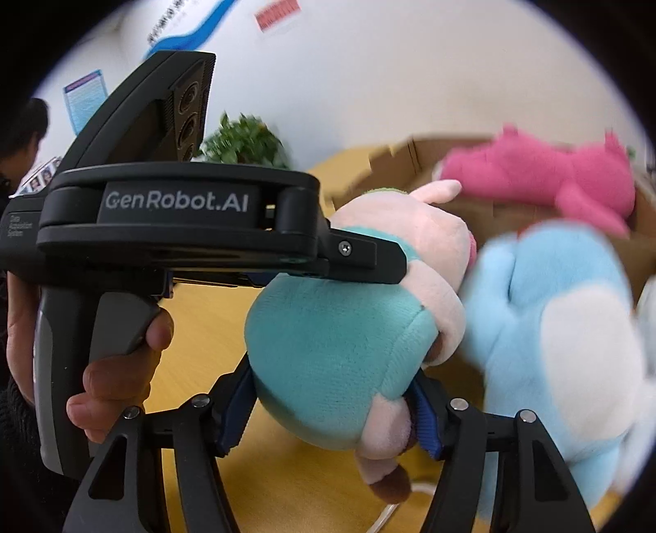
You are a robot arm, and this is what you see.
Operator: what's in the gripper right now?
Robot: A teal and pink plush toy.
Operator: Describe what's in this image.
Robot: A hand-held gripper is in use over a yellowish tabletop, with plush toys, a cardboard box and a green plant around it.
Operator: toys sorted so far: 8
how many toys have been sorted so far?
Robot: 8 toys
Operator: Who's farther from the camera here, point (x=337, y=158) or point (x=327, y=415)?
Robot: Point (x=337, y=158) lies farther out.
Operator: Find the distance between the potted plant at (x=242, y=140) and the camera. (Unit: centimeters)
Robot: I'd estimate 91.7 cm.
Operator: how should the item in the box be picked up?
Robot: Gently, around its soft body.
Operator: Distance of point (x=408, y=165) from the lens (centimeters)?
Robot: 40.9 cm.
